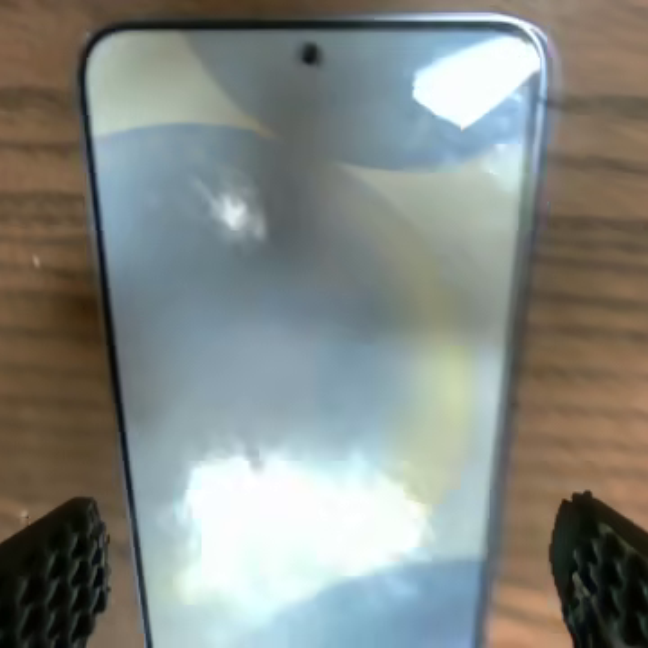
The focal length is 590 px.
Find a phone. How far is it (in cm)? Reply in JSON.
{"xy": [314, 146], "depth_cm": 10.0}
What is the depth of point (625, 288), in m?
0.111
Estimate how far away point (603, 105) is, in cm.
10.1
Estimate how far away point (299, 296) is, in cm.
10.8
